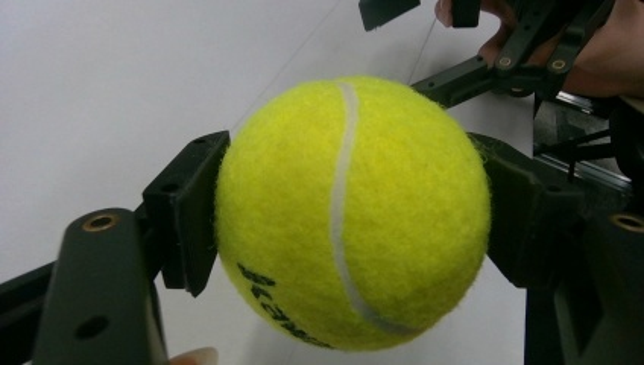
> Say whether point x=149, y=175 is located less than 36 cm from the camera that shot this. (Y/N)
Y
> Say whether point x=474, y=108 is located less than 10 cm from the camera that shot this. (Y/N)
N
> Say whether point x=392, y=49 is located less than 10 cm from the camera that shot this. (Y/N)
N
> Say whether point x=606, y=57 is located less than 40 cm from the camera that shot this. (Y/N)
Y
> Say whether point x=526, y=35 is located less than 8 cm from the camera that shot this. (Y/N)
N
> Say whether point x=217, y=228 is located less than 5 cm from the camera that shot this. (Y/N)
N
